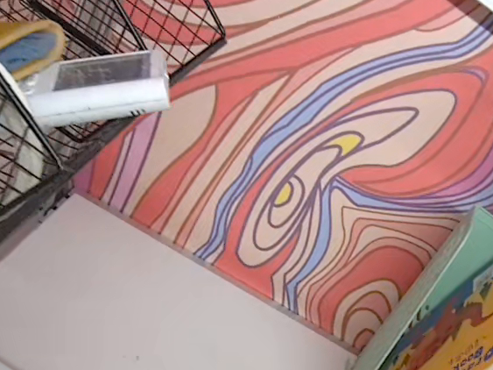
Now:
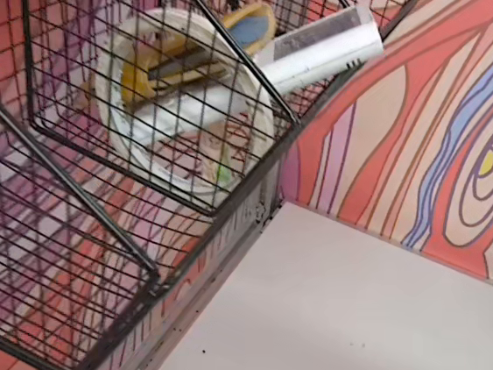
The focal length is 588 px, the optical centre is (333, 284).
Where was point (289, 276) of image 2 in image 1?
[66, 276]
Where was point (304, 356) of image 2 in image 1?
[70, 364]
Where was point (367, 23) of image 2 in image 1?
[157, 76]
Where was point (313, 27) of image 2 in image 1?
[102, 62]
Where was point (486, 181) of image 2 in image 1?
[281, 210]
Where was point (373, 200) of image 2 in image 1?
[170, 207]
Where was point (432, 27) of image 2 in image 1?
[245, 57]
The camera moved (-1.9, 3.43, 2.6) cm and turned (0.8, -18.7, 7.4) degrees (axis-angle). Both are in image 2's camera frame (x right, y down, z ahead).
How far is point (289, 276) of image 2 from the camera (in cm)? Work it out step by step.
Same point in image 1: (66, 276)
Lens distortion: small
Without the rotation = (66, 276) rotated by (-0.8, 18.7, -7.4) degrees = (275, 304)
Disparity in y = 304 - 276 = 28 px
Pixels from centre = 304 - 284 = 20 px
Depth = (focal length × move down - pixels from centre × move ahead) / disparity = (588 × 3.43 - 20 × 2.6) / 28 = (2016.84 - 52) / 28 = 1964.84 / 28 = 70.2 cm
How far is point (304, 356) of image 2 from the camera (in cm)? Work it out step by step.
Same point in image 1: (70, 364)
Lens distortion: small, but non-square pixels can throw off triangulation
Depth ≈ 61.6 cm
